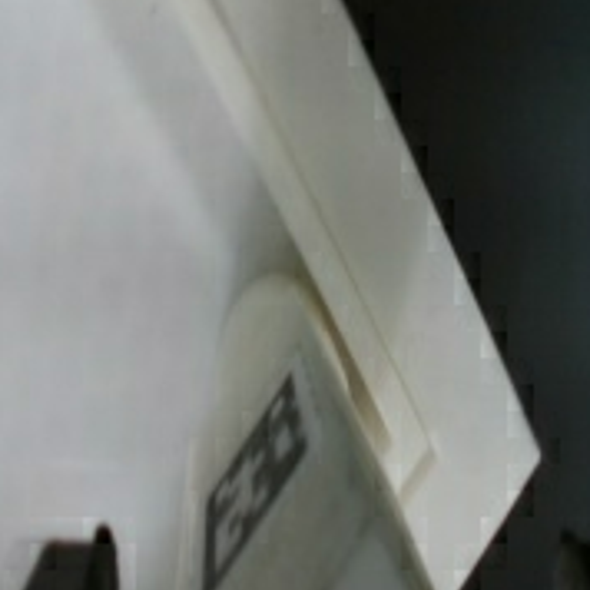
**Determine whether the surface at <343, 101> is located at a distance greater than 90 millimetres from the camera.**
Yes

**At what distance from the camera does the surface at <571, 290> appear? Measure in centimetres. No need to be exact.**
~16 centimetres

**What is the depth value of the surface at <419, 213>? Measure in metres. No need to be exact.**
~0.12 metres

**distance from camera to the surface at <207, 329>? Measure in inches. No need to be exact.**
~6 inches

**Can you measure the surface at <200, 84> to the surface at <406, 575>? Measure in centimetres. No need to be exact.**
~10 centimetres

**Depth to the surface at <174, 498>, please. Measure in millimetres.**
~148 millimetres

